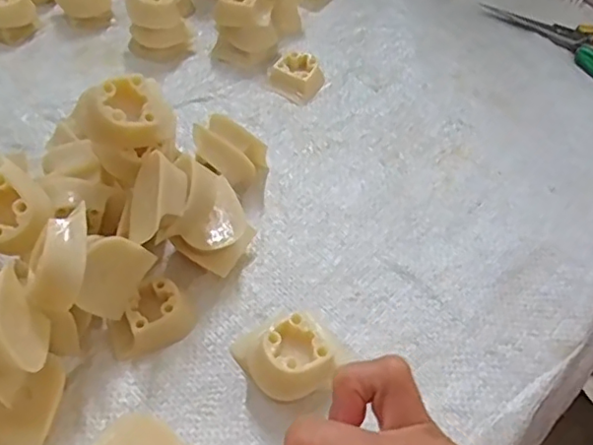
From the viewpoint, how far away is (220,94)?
0.447m

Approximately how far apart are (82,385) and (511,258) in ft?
0.844

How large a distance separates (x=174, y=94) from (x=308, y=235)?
0.164m

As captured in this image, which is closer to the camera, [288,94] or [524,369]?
[524,369]

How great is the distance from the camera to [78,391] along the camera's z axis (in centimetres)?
29.9

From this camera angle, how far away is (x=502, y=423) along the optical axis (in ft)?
0.992

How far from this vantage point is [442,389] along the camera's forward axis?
1.027 ft

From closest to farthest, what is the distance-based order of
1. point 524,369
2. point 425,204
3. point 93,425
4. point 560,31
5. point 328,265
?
point 93,425, point 524,369, point 328,265, point 425,204, point 560,31

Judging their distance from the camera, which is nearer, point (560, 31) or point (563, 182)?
point (563, 182)

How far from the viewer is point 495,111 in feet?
1.480

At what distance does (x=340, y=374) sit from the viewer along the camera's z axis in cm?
20.4

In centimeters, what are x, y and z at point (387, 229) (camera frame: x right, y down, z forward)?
(5.8, 0.5, 37.7)

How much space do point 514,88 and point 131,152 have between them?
1.026ft

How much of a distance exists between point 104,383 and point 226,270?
0.286ft

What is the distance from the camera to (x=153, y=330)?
0.311 metres

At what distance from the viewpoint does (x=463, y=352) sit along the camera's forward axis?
326mm

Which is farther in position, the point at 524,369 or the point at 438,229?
the point at 438,229

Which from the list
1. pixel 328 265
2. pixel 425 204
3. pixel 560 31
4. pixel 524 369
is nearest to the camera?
pixel 524 369

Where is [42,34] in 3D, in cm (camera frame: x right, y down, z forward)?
(-20.8, -15.4, 48.5)

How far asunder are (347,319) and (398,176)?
0.118 m

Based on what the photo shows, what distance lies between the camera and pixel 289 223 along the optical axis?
0.376 meters

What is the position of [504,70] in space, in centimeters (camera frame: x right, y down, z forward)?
(17.1, -12.5, 48.6)

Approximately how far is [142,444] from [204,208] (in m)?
0.119
